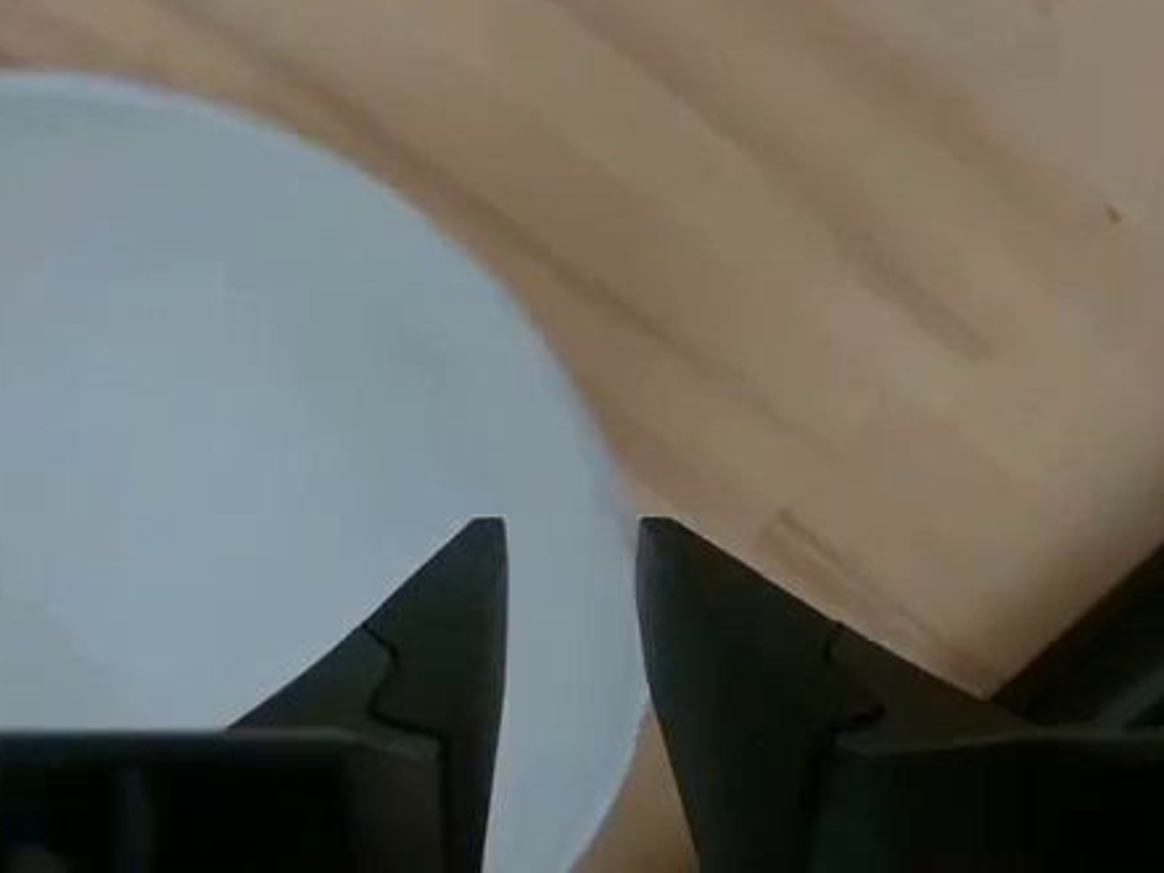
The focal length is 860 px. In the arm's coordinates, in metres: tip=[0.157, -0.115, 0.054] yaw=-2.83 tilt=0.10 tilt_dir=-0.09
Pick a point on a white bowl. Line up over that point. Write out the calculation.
White bowl: at (106, 389)
Going straight down, the gripper lands at: (590, 405)
Offset right in the image ≈ -0.091 m
Offset up in the image ≈ 0.003 m
Image right, in the arm's axes = (cos(yaw), sin(yaw)) = (cos(-2.83), sin(-2.83)) = (-0.952, -0.307)
Image up, in the arm's axes = (-sin(yaw), cos(yaw)) = (0.307, -0.952)
Move = offset right · image right + offset up · image up = -0.091 · (-0.952, -0.307) + 0.003 · (0.307, -0.952) = (0.088, 0.025) m
Target = tip + move = (0.157, -0.115) + (0.088, 0.025) = (0.245, -0.090) m
Length of the move = √(0.088² + 0.025²) = 0.091 m
Lined up before moving (within 0.02 m)? 0.091 ≥ 0.02, so no
